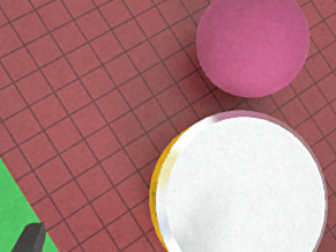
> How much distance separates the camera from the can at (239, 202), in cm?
17.8 centimetres
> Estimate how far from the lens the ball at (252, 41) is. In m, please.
0.169 metres
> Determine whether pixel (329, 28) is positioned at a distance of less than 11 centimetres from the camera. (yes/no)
no
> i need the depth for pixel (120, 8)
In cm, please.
21.7 centimetres
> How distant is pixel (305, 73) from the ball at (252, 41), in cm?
7.7 centimetres
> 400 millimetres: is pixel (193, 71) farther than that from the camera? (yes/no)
no
